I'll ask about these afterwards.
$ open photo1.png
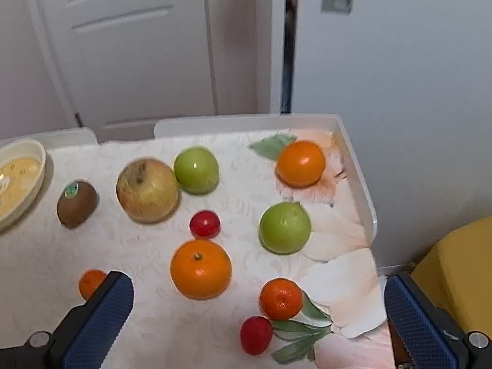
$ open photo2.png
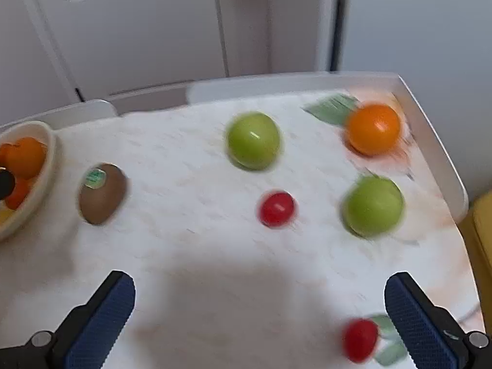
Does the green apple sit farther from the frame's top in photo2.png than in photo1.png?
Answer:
no
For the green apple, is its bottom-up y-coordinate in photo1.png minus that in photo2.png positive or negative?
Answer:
negative
